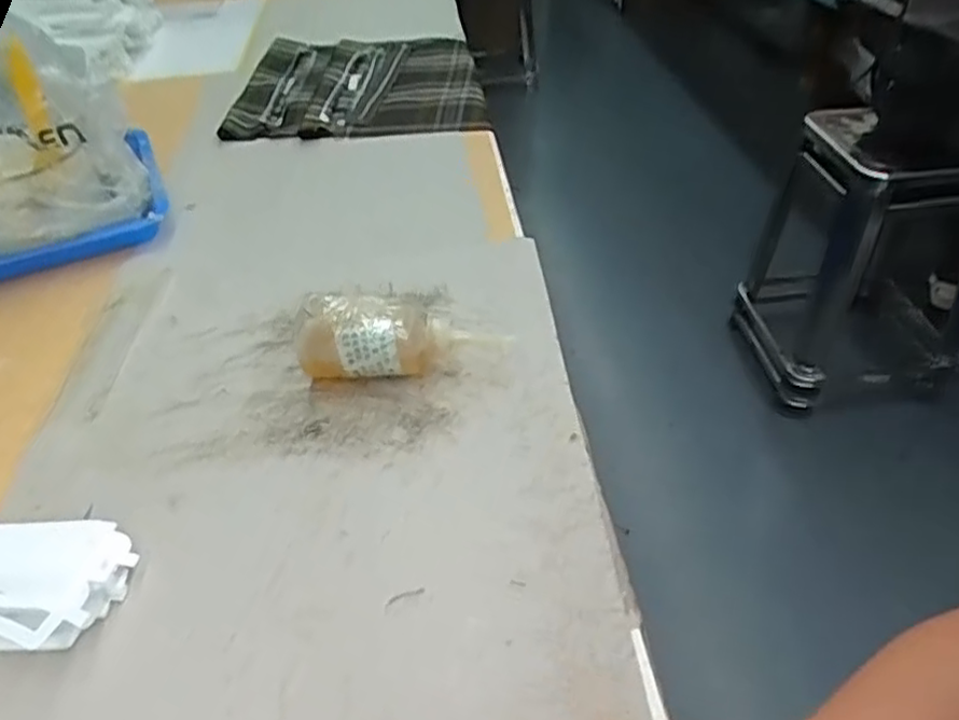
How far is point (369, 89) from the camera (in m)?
1.038
